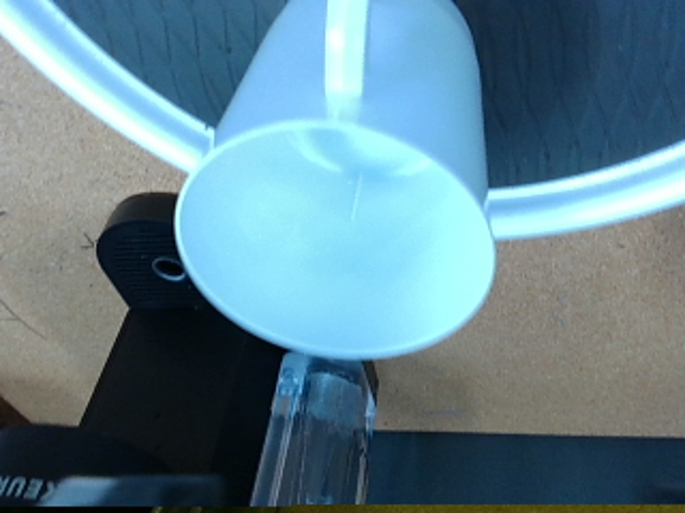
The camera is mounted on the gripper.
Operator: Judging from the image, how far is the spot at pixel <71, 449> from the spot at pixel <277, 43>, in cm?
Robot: 30.7 cm
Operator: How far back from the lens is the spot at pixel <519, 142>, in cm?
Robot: 21.7 cm
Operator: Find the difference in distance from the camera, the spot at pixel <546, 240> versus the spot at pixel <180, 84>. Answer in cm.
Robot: 28.0 cm
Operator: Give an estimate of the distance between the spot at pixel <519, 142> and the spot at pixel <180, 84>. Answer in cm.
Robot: 11.4 cm
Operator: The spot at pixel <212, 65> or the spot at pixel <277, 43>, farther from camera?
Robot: the spot at pixel <212, 65>
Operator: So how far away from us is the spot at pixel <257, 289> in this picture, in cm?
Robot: 17.4 cm
